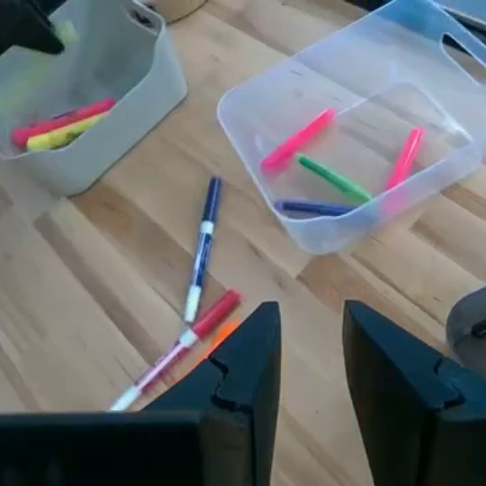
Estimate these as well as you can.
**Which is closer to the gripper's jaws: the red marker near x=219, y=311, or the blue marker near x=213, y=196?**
The red marker

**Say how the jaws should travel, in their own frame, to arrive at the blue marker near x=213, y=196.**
Left: 6.5 cm, down: 4.5 cm and forward: 29.5 cm

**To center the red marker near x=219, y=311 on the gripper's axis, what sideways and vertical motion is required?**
Left: 5.4 cm and down: 12.1 cm

